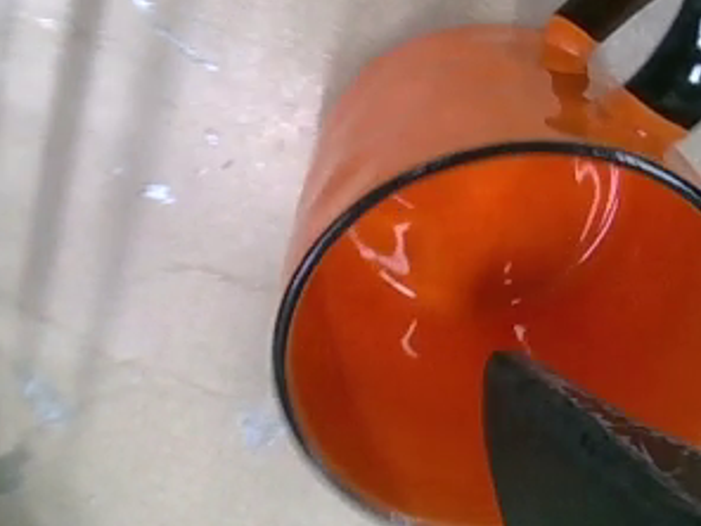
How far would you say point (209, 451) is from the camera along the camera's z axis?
0.973ft

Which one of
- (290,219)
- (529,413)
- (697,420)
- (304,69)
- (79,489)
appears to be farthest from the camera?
(79,489)

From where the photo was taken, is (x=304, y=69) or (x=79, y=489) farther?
(x=79, y=489)

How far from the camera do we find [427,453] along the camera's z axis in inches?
7.87

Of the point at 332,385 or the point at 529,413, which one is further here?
the point at 332,385

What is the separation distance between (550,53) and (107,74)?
4.37 inches

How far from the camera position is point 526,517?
0.13 meters

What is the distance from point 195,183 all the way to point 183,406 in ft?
0.26

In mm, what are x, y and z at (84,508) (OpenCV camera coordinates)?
(-91, 84, 312)

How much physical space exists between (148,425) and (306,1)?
0.14m

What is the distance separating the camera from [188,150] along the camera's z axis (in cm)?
24.4

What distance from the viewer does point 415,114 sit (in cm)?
17.3

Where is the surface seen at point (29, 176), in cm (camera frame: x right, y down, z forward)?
(-9.0, -2.4, 24.9)

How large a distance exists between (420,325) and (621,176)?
61mm

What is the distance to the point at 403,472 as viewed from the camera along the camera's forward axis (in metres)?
0.20

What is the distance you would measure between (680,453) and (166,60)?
169 mm

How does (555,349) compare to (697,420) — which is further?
(555,349)

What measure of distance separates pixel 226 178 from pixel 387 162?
9.7cm

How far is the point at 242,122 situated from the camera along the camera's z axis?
0.786ft

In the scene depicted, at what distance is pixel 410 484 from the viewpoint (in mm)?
194

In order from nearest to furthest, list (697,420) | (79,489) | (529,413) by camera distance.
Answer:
(529,413)
(697,420)
(79,489)

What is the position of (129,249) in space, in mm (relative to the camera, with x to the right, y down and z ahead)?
(-64, -4, 260)

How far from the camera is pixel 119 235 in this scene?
0.845 feet
